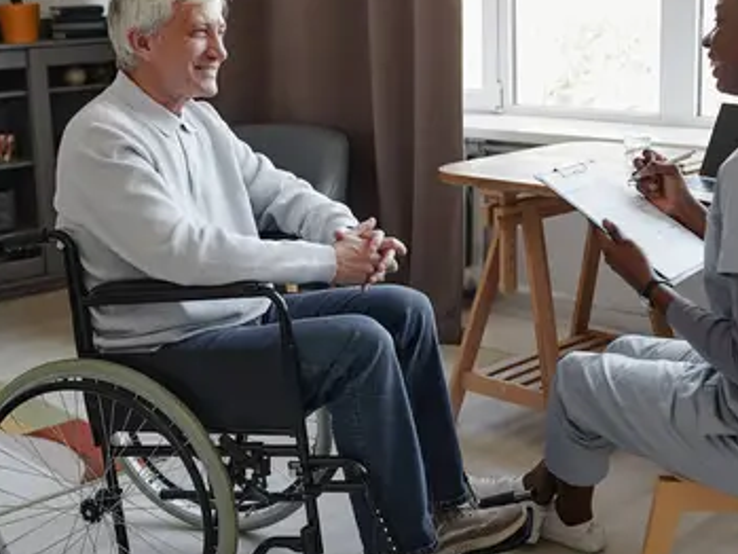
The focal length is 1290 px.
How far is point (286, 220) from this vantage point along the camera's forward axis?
7.88ft

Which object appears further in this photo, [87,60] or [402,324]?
[87,60]

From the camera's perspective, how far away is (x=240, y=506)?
7.34 feet

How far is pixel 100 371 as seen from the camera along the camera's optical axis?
77.3 inches

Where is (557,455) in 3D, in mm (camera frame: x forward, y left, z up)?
(2020, -295, -280)

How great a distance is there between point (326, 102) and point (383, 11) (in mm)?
421

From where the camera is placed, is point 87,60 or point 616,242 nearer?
point 616,242

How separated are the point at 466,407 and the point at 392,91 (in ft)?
3.55

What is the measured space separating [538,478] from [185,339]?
2.31ft

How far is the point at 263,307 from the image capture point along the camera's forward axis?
2.24 m

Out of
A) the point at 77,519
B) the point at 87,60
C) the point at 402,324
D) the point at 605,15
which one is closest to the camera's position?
the point at 402,324

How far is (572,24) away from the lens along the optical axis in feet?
13.0

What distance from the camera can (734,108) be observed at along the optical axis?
2.71 m

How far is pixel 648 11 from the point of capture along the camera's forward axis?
3.77 metres

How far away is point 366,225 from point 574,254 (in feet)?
5.59

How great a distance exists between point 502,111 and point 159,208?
2326 mm

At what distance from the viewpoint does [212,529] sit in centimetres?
197

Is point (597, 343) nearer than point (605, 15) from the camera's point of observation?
Yes

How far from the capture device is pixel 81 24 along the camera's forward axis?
4.60m

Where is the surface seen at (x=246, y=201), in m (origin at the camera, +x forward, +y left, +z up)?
(2.32, 0.22, 0.14)

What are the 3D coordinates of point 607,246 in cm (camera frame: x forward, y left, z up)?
(188, -35, 4)

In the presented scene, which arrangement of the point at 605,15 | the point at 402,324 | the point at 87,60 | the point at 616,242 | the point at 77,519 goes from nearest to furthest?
1. the point at 616,242
2. the point at 402,324
3. the point at 77,519
4. the point at 605,15
5. the point at 87,60

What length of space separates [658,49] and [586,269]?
86 cm
